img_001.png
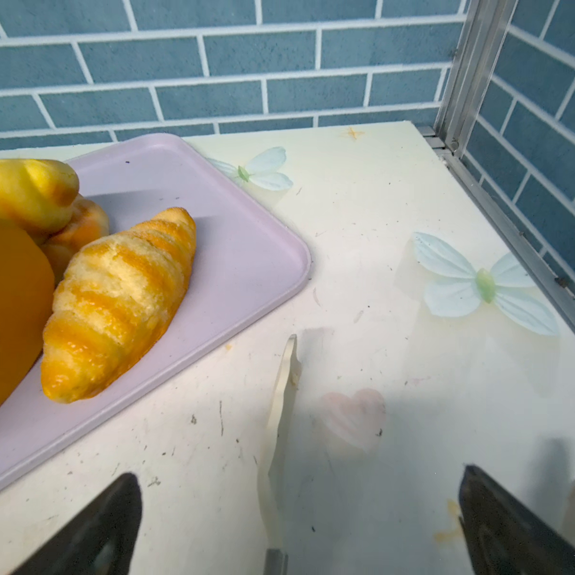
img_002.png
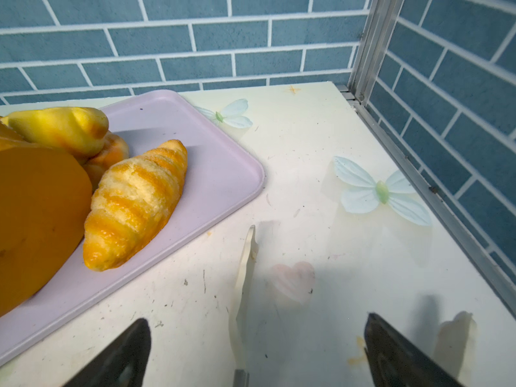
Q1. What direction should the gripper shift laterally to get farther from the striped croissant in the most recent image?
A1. right

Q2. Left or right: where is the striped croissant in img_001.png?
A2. left

